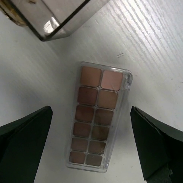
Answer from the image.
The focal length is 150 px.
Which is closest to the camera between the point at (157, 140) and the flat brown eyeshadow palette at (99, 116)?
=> point at (157, 140)
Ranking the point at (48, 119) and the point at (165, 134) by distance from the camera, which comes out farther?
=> point at (48, 119)
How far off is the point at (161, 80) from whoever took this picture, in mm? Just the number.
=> 146
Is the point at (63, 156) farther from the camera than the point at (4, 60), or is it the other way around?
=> point at (63, 156)
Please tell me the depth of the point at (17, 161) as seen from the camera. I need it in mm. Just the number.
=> 90
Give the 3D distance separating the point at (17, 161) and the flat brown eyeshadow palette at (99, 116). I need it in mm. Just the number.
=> 91
